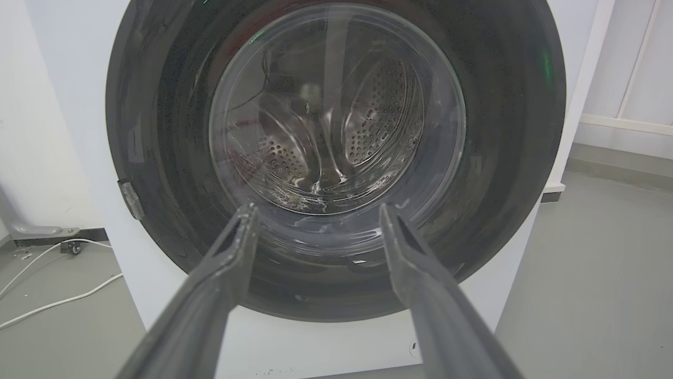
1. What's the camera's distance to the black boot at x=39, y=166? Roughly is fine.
Black boot not found.
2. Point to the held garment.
No held garment in this image.
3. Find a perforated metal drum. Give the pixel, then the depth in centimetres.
x=329, y=140, 44cm
